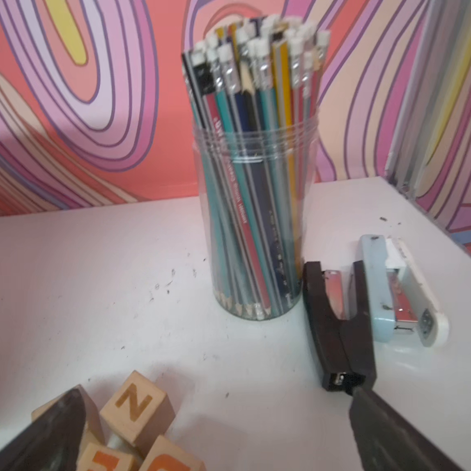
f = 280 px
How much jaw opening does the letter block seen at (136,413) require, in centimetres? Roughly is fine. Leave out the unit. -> 4
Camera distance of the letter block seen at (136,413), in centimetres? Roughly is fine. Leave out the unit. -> 17
